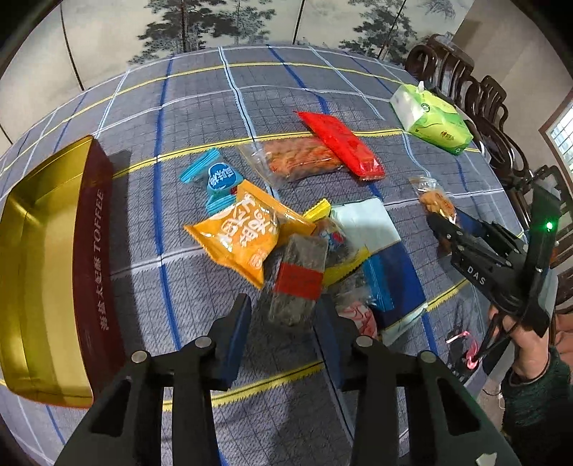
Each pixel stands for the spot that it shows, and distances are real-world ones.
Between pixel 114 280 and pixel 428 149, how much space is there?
1.324 ft

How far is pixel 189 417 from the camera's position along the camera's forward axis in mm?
43

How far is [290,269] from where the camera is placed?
131 mm

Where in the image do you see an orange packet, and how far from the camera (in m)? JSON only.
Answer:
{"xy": [240, 233], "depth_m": 0.143}

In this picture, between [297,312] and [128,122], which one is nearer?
[297,312]

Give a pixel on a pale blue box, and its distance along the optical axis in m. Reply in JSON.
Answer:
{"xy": [362, 222], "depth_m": 0.173}

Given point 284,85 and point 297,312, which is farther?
point 284,85

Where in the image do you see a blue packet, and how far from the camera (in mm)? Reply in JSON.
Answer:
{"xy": [218, 179], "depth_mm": 158}

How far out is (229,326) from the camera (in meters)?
0.09

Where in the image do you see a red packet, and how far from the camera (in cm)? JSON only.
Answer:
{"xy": [340, 147], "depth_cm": 19.3}

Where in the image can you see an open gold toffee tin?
[39, 265]

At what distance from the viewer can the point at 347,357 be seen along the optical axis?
7.2cm

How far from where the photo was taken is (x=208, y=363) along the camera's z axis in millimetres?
69

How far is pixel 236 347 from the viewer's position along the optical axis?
8.1cm

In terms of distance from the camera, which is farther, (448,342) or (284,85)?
(284,85)

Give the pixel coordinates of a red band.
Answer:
[299, 280]

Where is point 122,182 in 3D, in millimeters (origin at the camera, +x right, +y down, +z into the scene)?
(-163, -61, 170)

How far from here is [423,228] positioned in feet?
0.67

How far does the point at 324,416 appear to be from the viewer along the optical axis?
12.7cm

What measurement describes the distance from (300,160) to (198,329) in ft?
0.51

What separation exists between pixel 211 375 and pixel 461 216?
0.919 feet

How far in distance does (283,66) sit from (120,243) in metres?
0.37

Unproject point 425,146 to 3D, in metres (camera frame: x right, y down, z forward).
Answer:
(0.204, -0.143, 0.253)
